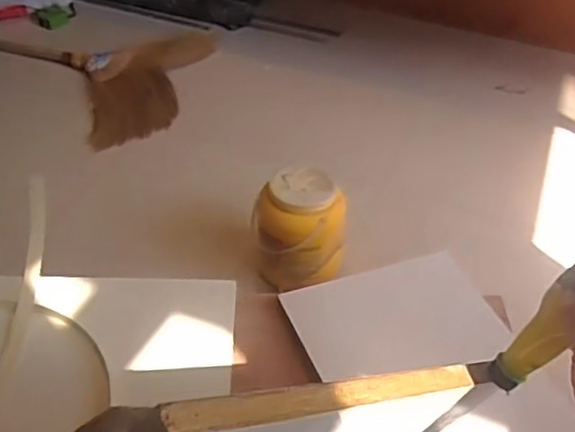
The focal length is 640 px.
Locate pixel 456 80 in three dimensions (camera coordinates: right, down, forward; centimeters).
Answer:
(47.5, -37.2, 179.2)

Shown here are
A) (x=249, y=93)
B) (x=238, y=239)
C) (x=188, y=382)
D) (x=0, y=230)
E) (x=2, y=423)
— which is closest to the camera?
(x=2, y=423)

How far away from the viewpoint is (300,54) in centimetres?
185.0

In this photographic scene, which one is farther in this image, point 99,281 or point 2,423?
point 99,281

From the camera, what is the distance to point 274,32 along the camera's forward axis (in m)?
1.94

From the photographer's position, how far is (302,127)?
1.65 metres

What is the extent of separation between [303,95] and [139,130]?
449 mm

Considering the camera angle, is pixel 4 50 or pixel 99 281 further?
pixel 4 50

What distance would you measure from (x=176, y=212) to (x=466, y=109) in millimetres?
870

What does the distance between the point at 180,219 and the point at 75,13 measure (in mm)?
869

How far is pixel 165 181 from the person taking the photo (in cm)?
141.6

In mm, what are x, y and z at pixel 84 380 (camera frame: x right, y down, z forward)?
(-285, 233, 892)

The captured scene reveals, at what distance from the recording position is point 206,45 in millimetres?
1826

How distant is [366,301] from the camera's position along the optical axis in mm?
1030

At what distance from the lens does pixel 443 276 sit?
41.17 inches

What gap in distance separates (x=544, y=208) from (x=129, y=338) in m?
0.97

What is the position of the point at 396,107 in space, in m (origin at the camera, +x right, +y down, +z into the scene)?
(0.299, -0.289, 1.741)

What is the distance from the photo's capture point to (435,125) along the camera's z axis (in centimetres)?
172.0

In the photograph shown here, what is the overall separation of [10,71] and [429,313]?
128.6 centimetres

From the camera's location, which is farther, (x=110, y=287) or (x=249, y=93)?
(x=249, y=93)

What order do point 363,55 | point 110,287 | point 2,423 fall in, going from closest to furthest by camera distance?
point 2,423, point 110,287, point 363,55

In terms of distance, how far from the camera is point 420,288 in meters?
1.04

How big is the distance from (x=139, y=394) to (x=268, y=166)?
0.77m
